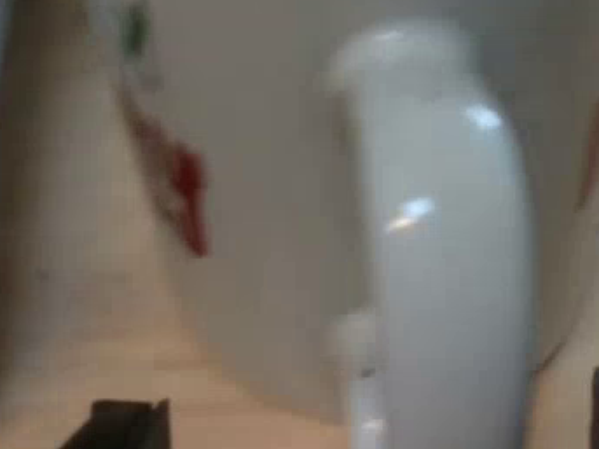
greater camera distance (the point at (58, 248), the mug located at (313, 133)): the point at (58, 248)
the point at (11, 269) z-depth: 8.3 inches
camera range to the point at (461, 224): 4.2 inches
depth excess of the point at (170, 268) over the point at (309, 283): 1.1 inches
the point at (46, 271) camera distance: 8.2 inches
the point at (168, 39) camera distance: 5.1 inches
